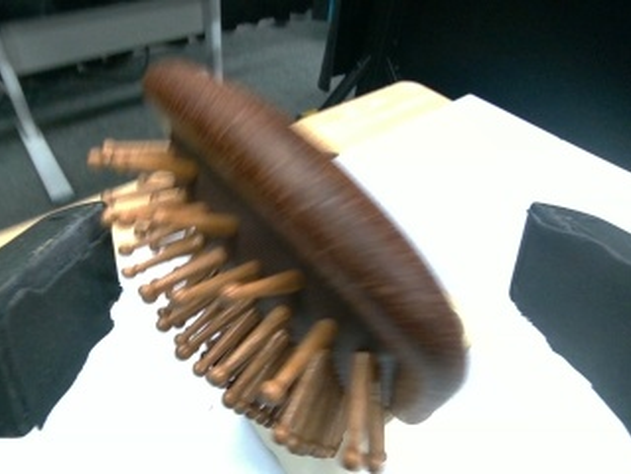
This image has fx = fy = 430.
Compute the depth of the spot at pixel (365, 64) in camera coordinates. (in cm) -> 146.7 centimetres
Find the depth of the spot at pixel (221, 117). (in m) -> 0.066 metres
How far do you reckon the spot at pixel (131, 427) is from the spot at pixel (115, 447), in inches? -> 0.5 inches
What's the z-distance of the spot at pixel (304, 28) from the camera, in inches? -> 91.9 inches
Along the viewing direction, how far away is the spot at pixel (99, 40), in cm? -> 142.5 centimetres
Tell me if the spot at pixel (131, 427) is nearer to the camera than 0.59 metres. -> Yes
